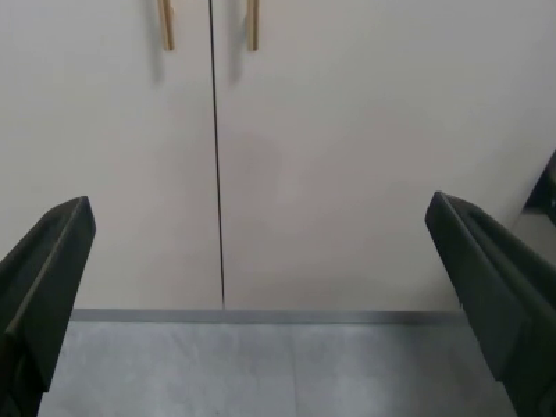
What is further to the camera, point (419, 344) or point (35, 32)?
point (419, 344)

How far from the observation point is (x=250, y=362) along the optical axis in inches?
33.66

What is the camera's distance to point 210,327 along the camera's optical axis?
90.7 centimetres

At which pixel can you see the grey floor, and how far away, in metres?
[245, 377], 0.827 metres

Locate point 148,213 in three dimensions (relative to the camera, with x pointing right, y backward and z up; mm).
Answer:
(-188, -641, -7)

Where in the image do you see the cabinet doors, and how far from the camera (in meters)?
(225, 139), 0.572 meters

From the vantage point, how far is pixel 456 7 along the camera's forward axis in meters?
0.492

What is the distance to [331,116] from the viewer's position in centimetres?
56.4

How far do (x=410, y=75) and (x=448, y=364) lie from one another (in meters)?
0.588

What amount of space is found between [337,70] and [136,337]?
63.6cm

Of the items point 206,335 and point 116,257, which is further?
point 206,335

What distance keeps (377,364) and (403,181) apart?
0.409 meters

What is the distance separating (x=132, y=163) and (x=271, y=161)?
18.2 centimetres

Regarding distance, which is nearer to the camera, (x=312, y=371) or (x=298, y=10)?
(x=298, y=10)

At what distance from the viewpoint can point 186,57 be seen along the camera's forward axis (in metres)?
0.499

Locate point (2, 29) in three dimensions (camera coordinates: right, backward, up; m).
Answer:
(-0.292, -0.459, 0.189)

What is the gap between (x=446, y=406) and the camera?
0.817 meters

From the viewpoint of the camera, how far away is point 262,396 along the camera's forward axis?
80.0 cm

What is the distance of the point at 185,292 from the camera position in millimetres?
765
